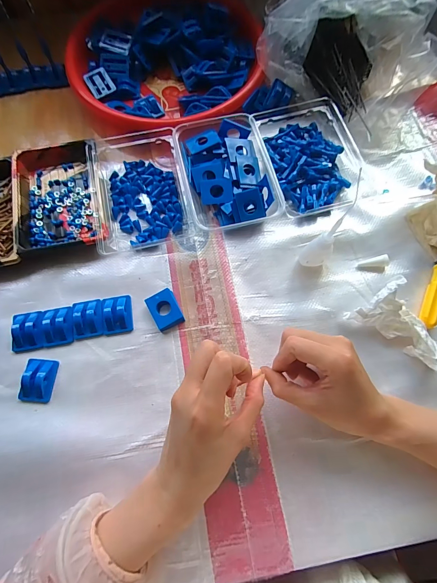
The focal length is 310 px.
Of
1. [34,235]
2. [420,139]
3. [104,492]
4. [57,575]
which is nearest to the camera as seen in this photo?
[57,575]

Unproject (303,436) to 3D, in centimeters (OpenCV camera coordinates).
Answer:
(8.9, 15.2, 32.1)

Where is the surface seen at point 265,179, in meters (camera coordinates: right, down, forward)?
(0.061, -0.146, 0.401)

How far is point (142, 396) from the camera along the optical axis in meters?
0.337

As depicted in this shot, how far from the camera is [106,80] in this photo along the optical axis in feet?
1.544

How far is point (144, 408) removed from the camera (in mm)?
333

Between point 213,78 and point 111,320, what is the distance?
1.260ft

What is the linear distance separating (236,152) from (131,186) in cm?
15.0

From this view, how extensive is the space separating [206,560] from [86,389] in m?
0.204

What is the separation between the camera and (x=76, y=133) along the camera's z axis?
0.464m

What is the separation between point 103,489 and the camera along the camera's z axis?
29.9 centimetres

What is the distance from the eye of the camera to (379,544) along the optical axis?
0.290m

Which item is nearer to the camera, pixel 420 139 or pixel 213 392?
pixel 213 392

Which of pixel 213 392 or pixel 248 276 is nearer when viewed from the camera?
pixel 213 392

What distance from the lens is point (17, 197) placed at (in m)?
0.400

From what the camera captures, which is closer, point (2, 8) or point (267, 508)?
point (267, 508)

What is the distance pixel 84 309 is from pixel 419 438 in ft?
1.206

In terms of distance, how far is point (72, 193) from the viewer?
0.419 meters

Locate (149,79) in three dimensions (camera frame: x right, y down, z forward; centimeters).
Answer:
(-11.0, -33.9, 49.1)

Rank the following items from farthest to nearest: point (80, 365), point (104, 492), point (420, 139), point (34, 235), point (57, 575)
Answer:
point (420, 139)
point (34, 235)
point (80, 365)
point (104, 492)
point (57, 575)

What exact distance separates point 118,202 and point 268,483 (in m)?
0.378

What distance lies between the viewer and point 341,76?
439 mm

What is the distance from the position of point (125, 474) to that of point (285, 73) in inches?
21.92
